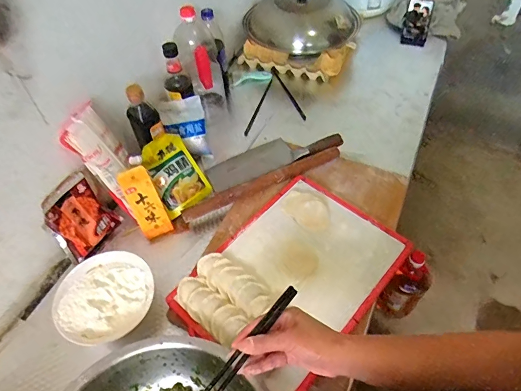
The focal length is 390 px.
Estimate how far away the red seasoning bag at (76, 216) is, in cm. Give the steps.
Endpoints: (54, 189), (100, 244)
Actual size ≈ 14.2 cm
Size in the image = √((100 − 54)² + (244 − 189)²) = 72 px
Distance from the camera = focal length × actual size / size in the image = 390 × 14.2 / 72 = 76.9 cm
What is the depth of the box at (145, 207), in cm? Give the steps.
Endpoints: (128, 169), (160, 236)
Actual size ≈ 14.8 cm
Size in the image = √((160 − 128)² + (236 − 169)²) = 74 px
Distance from the camera = focal length × actual size / size in the image = 390 × 14.8 / 74 = 78.0 cm
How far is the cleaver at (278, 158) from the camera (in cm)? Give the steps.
Endpoints: (210, 183), (338, 133)
Actual size ≈ 32.6 cm
Size in the image = √((338 − 210)² + (183 − 133)²) = 137 px
Distance from the camera = focal length × actual size / size in the image = 390 × 32.6 / 137 = 92.8 cm
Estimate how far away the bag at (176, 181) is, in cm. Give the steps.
Endpoints: (151, 141), (193, 205)
Actual size ≈ 16.4 cm
Size in the image = √((193 − 151)² + (205 − 141)²) = 77 px
Distance from the camera = focal length × actual size / size in the image = 390 × 16.4 / 77 = 83.1 cm
